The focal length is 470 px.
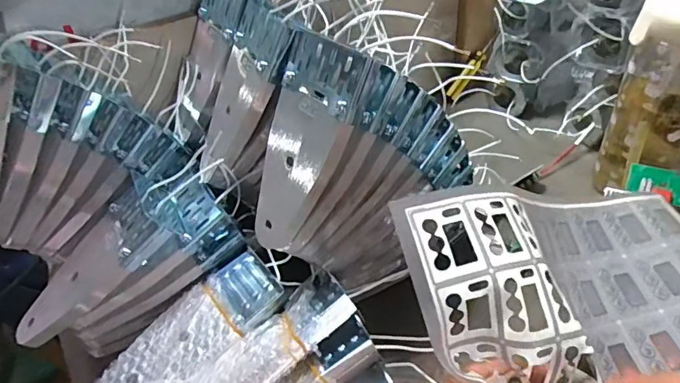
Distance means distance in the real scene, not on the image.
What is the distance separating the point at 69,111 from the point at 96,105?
0.066ft

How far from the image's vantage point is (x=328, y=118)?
0.304 metres

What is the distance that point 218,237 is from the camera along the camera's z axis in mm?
402

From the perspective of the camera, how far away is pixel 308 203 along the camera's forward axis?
1.067 feet

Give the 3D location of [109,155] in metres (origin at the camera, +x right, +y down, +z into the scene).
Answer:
(-0.191, -0.030, 0.389)

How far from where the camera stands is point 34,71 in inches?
12.90

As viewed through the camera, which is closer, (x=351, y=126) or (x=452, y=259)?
(x=452, y=259)

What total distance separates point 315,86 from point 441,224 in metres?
0.132

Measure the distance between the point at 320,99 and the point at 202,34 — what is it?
0.185 metres

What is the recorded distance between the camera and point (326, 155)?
0.306m

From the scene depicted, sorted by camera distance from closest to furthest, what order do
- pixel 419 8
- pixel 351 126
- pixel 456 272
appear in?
pixel 456 272, pixel 351 126, pixel 419 8

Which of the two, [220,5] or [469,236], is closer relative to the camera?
[469,236]

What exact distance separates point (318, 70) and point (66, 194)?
236mm

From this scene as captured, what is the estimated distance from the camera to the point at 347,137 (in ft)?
1.003

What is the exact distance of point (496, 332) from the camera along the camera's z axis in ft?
0.839

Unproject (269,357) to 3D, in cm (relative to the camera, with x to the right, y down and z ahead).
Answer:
(-4.8, 11.2, 32.4)

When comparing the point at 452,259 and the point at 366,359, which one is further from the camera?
the point at 366,359

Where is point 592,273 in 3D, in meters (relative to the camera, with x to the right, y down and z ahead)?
(0.174, 0.056, 0.325)

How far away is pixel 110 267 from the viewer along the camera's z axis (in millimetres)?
362

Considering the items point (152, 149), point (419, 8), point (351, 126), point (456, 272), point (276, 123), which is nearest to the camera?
point (456, 272)

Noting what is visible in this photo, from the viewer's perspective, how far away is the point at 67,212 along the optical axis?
394mm

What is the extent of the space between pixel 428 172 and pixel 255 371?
7.73 inches

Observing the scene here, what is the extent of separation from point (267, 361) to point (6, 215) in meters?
0.241
